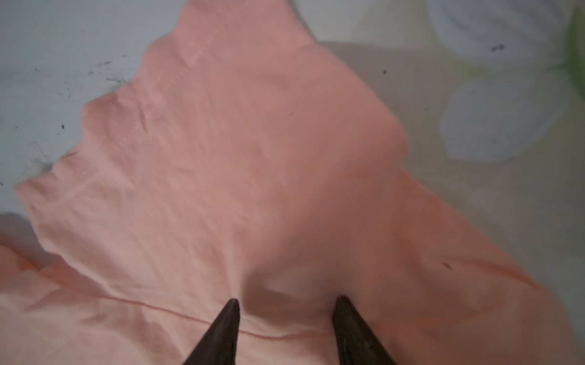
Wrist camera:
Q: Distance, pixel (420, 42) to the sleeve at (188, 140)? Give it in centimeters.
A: Approx. 11.4 cm.
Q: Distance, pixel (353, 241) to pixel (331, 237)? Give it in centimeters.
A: Approx. 0.9 cm.
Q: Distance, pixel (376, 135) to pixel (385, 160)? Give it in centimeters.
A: Approx. 1.1 cm.
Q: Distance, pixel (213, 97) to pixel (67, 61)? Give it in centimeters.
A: Approx. 10.9 cm.
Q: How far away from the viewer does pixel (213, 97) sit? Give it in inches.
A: Approx. 4.2 in.
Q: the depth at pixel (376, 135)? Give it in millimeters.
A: Approx. 93 mm.
